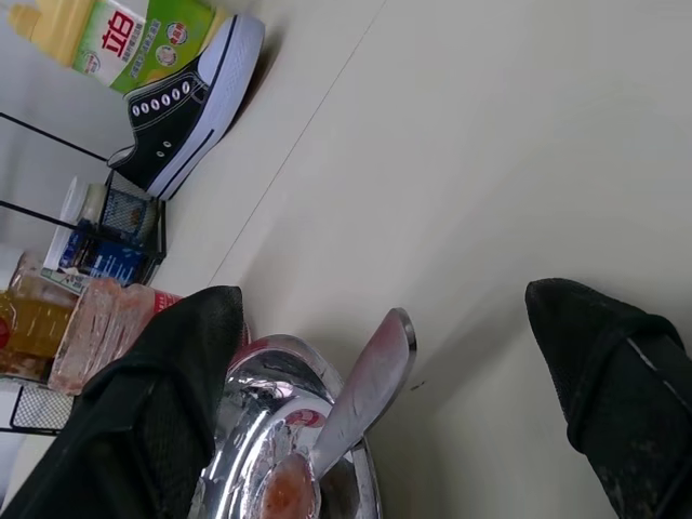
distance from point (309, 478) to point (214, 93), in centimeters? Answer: 34.4 cm
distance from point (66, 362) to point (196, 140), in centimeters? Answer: 29.7 cm
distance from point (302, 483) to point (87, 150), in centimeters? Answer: 59.4 cm
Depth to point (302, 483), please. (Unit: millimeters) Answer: 144 mm
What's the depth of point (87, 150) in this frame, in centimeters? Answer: 58.1 cm
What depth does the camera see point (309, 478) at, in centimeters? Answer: 14.0 cm
